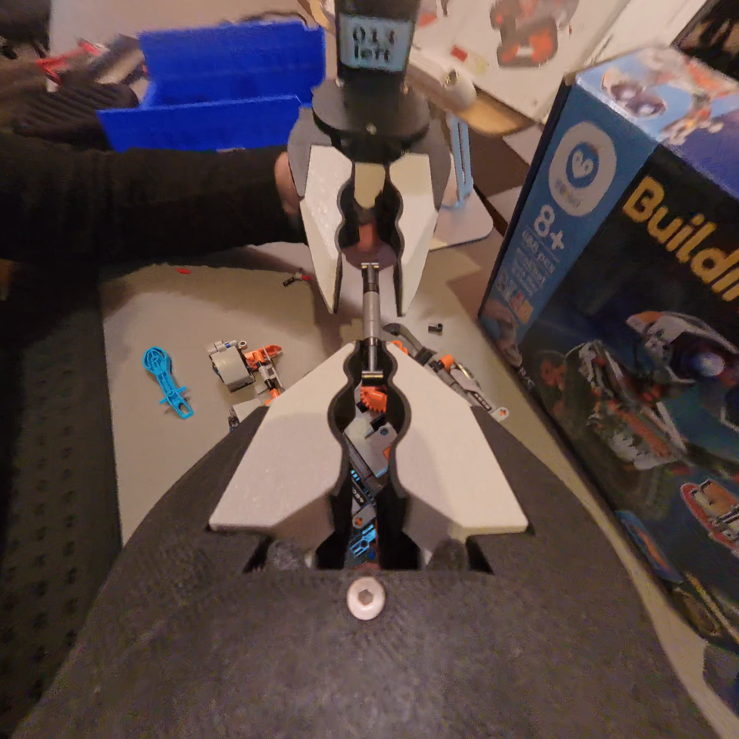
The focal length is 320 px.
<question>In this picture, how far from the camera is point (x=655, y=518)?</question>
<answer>0.229 meters.</answer>
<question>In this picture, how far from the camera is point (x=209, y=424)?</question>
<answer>0.328 meters.</answer>
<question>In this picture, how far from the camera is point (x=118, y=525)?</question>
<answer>0.288 meters.</answer>
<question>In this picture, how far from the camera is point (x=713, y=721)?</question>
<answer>0.218 meters.</answer>
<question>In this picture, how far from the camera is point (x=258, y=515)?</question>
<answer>0.064 meters.</answer>
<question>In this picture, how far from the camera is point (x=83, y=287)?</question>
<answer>0.395 meters.</answer>
